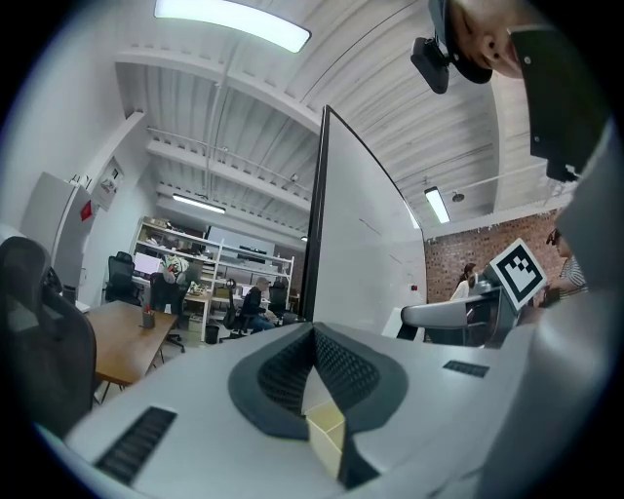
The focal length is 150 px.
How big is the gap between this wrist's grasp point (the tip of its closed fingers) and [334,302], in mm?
150

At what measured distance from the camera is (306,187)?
9.110ft

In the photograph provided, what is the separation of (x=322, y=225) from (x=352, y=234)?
0.313ft

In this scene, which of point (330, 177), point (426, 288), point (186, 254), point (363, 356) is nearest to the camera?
point (363, 356)

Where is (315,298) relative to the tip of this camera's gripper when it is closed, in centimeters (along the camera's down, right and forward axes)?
(2.7, -0.3, 11.3)

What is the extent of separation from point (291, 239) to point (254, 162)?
2986 mm

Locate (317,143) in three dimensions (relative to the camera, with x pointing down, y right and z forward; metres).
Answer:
(-1.440, 0.069, 1.791)

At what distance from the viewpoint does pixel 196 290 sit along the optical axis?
229.0 cm

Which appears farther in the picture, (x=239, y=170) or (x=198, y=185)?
(x=198, y=185)

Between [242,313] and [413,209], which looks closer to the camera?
[242,313]

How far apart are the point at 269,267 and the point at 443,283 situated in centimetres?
484.6

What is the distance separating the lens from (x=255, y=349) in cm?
6.2

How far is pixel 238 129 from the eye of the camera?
5.169ft

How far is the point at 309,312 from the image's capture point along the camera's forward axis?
21.1 centimetres

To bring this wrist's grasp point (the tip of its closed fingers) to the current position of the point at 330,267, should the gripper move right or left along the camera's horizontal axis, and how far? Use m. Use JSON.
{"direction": "right", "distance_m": 0.023}

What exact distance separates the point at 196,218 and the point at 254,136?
3.075m

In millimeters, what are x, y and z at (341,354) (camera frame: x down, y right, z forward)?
(55, 15, 65)

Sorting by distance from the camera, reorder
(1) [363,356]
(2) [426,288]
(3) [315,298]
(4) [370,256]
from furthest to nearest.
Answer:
(2) [426,288] > (4) [370,256] > (3) [315,298] > (1) [363,356]

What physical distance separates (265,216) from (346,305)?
430.0cm

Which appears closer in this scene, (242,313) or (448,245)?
(242,313)

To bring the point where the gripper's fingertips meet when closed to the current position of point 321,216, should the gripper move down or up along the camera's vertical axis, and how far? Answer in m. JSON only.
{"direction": "up", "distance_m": 0.108}

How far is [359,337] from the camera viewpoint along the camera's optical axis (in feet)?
0.233

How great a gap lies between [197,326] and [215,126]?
10.989ft

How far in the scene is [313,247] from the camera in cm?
23.7

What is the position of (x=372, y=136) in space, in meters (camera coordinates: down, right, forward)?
(-1.440, 0.786, 1.567)

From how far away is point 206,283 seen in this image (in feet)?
9.493

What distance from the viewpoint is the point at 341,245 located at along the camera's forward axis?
28.6 cm
